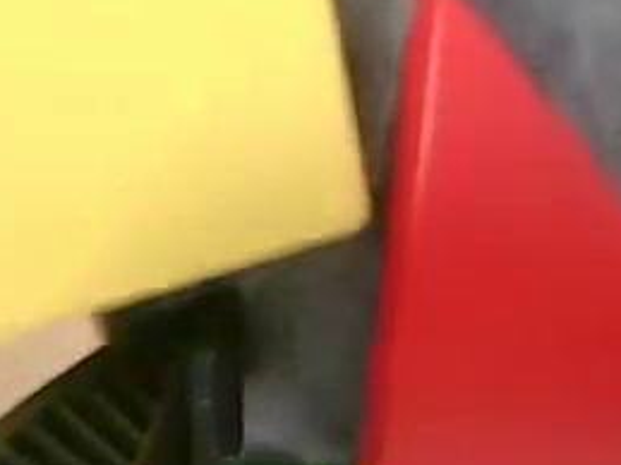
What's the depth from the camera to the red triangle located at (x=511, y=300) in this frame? Around 4.2 inches.
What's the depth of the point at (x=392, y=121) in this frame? Around 4.2 inches.
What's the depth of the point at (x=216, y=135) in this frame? Around 3.6 inches.
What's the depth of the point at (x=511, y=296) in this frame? Around 4.1 inches.
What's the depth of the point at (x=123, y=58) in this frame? Around 3.5 inches.
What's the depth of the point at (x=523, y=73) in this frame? Around 3.8 inches.
